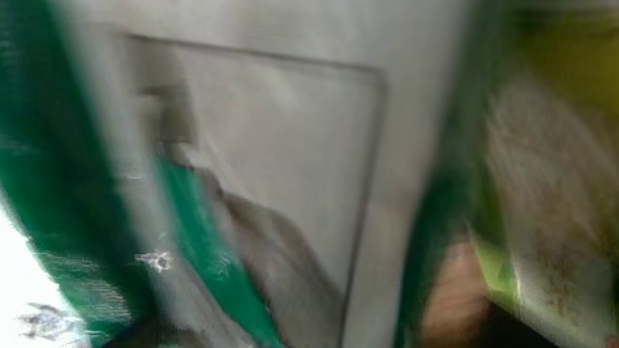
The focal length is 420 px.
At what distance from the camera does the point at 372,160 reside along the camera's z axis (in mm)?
98

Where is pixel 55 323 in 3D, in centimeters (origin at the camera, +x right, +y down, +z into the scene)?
(-6.1, 3.6, 10.0)

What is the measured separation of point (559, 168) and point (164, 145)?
9.4cm

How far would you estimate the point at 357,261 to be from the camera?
0.106 metres

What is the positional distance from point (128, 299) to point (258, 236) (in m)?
0.035

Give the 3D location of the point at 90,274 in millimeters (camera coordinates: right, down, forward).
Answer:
(-51, 23, 98)

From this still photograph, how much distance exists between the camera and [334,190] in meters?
0.098

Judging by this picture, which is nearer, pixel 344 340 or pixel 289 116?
pixel 289 116

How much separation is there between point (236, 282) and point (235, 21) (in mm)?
61

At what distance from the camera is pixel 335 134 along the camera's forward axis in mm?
94

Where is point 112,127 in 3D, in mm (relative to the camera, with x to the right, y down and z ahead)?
(-43, -10, 91)

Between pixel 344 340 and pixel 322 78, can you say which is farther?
pixel 344 340

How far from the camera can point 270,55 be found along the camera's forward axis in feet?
0.284

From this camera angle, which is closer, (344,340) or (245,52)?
(245,52)

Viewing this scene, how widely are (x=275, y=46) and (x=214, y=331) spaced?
0.073m

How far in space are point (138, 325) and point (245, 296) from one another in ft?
0.104

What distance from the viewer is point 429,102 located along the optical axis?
0.310 feet

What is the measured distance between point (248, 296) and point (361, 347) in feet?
0.117

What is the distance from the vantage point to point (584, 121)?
101 mm

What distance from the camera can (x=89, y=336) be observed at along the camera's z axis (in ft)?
0.334

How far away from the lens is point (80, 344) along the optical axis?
102 millimetres
